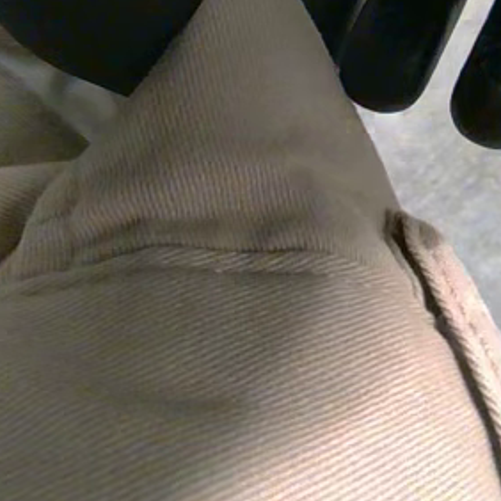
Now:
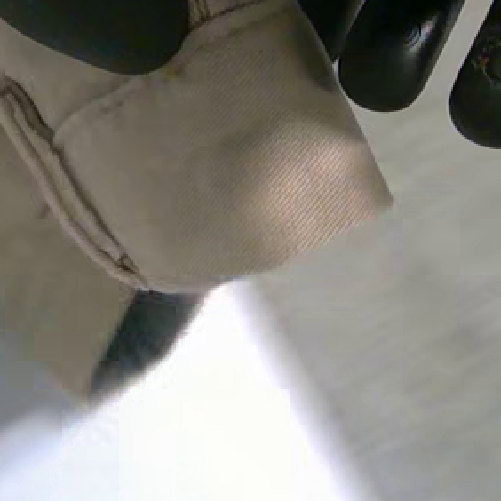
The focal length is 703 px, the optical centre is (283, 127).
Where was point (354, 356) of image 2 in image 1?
out of view
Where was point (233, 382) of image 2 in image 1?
out of view
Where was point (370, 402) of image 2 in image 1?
out of view
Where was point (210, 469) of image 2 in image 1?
out of view
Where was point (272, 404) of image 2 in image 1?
out of view
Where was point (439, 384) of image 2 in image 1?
out of view
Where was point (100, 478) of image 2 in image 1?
out of view
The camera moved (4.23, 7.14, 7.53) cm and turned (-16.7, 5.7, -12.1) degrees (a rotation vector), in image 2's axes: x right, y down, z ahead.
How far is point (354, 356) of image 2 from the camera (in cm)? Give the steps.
Match in image 1: out of view, so can't triangulate
Estimated depth ≈ 64.5 cm
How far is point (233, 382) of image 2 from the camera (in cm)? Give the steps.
Match in image 1: out of view, so can't triangulate
Estimated depth ≈ 59.5 cm
